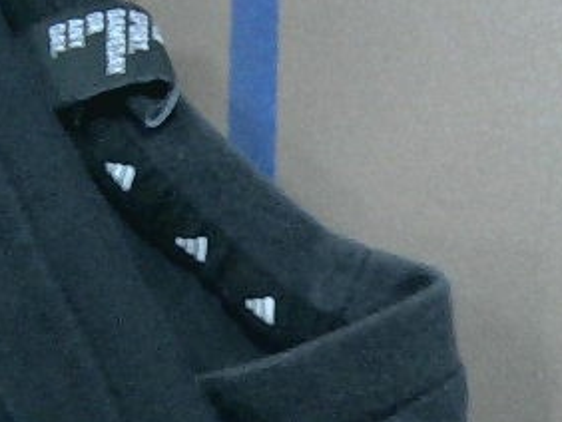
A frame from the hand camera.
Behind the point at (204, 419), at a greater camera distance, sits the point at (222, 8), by 42 millimeters.
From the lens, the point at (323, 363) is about 154 millimeters away.
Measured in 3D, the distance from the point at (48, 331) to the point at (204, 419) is 31 millimeters.
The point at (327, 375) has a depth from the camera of 154 millimeters.
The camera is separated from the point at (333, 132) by 183 millimeters.
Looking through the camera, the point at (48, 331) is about 161 millimeters away.
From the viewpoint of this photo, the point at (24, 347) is 162 millimeters away.
